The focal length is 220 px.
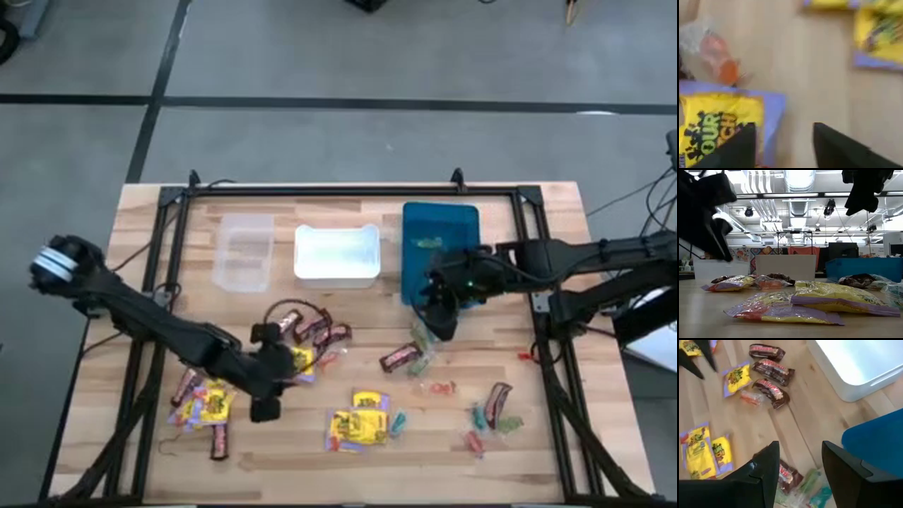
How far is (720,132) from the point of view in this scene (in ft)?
0.464

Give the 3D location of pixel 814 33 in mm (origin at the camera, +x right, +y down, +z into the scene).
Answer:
(20, -44, 199)

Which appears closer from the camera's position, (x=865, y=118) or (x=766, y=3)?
(x=865, y=118)

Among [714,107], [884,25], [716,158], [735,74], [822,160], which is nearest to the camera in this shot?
[716,158]

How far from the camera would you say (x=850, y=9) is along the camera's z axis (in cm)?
20.9

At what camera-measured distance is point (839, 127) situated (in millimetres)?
171

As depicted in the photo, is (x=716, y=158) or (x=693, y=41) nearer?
(x=716, y=158)

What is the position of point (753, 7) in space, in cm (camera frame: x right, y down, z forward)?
(-3.5, -7.0, 20.2)

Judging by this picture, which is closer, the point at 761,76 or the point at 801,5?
the point at 761,76

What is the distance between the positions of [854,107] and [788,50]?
2.81 inches

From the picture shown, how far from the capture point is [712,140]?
0.138m

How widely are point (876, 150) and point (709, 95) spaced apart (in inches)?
5.11

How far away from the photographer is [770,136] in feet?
0.502

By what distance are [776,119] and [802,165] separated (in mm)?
38

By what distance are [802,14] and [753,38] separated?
5.2 cm

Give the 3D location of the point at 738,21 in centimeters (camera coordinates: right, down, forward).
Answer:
(-4.8, -5.5, 19.5)

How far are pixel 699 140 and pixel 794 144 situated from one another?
0.068 meters

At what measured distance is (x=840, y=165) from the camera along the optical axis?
0.077 meters

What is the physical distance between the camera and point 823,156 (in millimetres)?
93

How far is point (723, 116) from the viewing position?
5.74 inches

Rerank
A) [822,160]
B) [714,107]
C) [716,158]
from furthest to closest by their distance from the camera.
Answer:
[714,107], [822,160], [716,158]

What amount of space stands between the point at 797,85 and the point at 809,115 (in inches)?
1.03

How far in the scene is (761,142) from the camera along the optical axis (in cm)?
15.1
